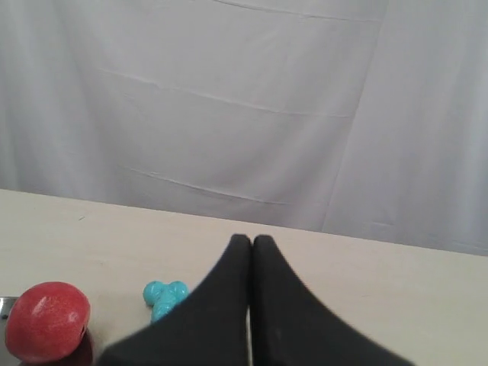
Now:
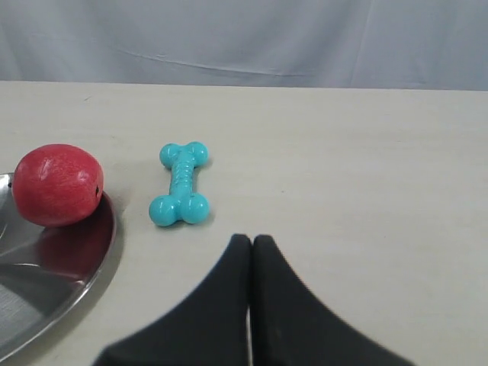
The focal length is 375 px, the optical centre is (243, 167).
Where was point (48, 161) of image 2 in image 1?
[46, 301]
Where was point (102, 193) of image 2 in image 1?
[85, 330]
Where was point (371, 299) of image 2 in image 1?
out of view
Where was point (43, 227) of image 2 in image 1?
[24, 361]
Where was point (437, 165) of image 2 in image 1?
[393, 327]
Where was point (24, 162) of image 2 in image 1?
[23, 299]
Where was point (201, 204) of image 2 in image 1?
hidden
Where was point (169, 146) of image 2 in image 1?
[153, 284]
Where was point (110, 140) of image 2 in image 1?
[98, 267]
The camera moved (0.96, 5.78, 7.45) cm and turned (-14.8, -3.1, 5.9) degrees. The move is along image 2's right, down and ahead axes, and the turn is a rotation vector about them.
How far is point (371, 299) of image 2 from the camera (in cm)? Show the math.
Same point in image 1: out of view, so can't triangulate
Estimated depth ~ 30.9 cm
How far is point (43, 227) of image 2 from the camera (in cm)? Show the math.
Same point in image 1: (24, 361)
Lens distortion: small
Without the rotation = (24, 361) rotated by (14.8, 3.1, -5.9) degrees = (83, 265)
Shift in x = 83 - 43 = 40 px
Pixels from centre = 83 - 243 = -160 px
Depth = (focal length * move right - pixels from centre * move ahead) / shift = (375 * 0.96 - (-160) * 7.45) / 40 = (360 - (-1192)) / 40 = 1552 / 40 = 38.8 cm
